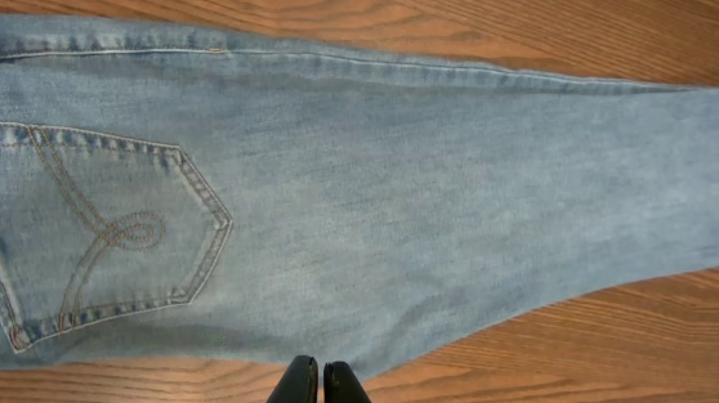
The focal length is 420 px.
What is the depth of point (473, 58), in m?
0.35
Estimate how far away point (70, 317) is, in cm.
28.5
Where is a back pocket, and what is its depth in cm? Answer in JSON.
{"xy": [97, 214], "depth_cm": 28.5}
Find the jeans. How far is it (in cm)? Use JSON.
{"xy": [202, 191], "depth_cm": 30.0}
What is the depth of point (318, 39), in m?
0.31
